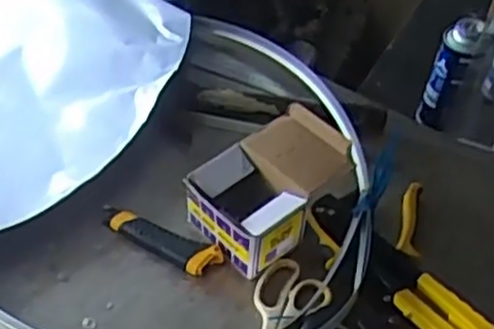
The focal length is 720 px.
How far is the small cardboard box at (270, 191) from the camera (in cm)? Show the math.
Edges: (209, 240), (331, 125)
Physical size across the view ≈ 19.2 cm
Size in the image = sqrt((331 - 209)^2 + (240 - 125)^2) = 168 px
Distance = focal length * physical size / size in the image = 720 * 19.2 / 168 = 82.3 cm
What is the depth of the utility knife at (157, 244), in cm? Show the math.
Edges: (107, 216), (223, 262)
Physical size across the view ≈ 14.5 cm
Size in the image = sqrt((223 - 107)^2 + (262 - 216)^2) = 125 px
Distance = focal length * physical size / size in the image = 720 * 14.5 / 125 = 83.5 cm
